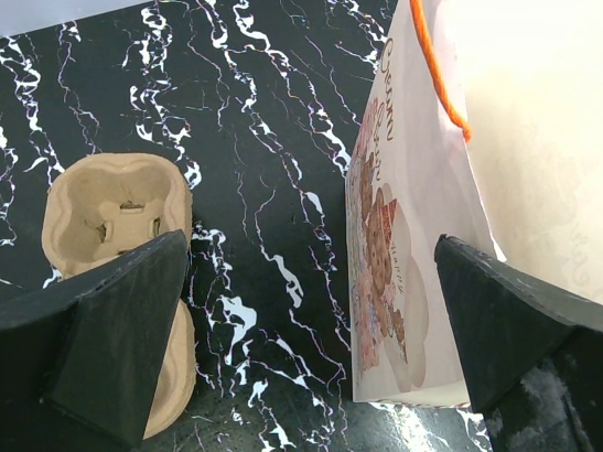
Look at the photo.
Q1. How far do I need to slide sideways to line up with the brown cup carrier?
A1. 179 millimeters left.

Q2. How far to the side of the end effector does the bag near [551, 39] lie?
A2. 142 millimeters right.

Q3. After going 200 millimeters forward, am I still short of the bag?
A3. Nope.

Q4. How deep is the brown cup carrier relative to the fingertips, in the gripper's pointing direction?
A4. 155 millimeters.

